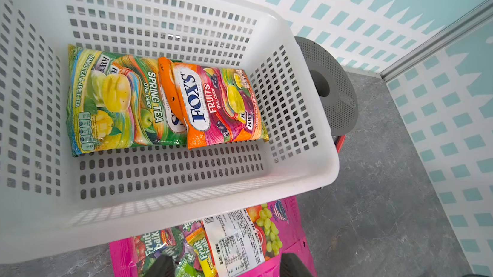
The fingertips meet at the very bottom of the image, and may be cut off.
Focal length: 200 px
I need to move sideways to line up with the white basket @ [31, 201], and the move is 16 cm left.
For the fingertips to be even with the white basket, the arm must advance 7 cm.
